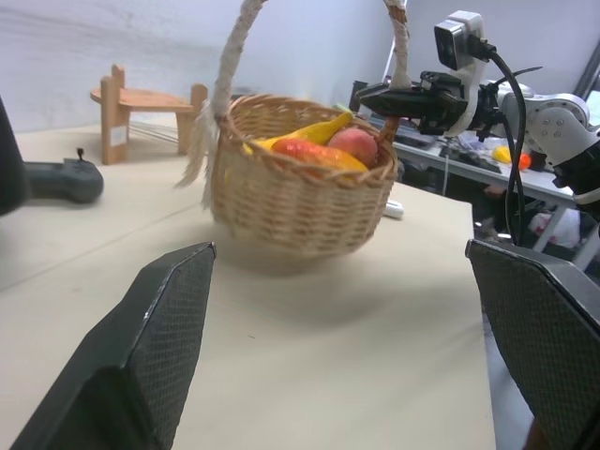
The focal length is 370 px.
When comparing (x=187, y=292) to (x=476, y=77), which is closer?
(x=187, y=292)

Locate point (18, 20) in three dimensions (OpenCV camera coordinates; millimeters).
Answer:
(-421, -314, 551)

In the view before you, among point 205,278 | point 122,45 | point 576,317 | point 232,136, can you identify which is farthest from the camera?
point 122,45

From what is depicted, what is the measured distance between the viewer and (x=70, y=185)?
43.0cm

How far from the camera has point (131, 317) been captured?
63 mm

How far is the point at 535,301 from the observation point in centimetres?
7.2

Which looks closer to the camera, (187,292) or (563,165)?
(187,292)

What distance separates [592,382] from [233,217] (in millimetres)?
307

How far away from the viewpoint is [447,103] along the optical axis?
37.1 cm

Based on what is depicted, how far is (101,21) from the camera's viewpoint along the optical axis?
657 millimetres

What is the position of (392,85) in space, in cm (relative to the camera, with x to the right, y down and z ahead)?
(9.8, -14.9, 38.3)

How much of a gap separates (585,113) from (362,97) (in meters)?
0.226

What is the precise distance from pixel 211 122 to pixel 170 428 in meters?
0.299

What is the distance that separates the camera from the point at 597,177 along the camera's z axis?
1.235 feet

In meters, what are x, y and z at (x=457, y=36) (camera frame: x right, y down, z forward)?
(0.156, -0.188, 0.357)

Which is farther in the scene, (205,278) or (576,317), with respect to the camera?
(205,278)

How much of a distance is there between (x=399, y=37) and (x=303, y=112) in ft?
0.536

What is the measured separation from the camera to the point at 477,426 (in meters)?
0.277

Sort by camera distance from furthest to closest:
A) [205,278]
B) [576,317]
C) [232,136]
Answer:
[232,136]
[205,278]
[576,317]

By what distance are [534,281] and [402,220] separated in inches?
21.77

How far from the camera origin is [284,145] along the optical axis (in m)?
0.345

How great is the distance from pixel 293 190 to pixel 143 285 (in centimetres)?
24.5

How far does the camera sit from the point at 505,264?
0.083 metres
